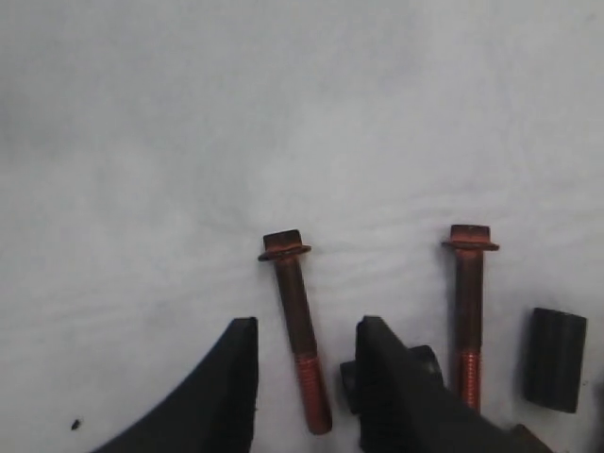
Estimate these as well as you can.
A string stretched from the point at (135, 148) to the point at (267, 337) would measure 9 cm.
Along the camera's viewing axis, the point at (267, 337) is 18 cm out.
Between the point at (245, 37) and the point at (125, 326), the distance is 12 cm.
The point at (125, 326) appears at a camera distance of 18 cm.
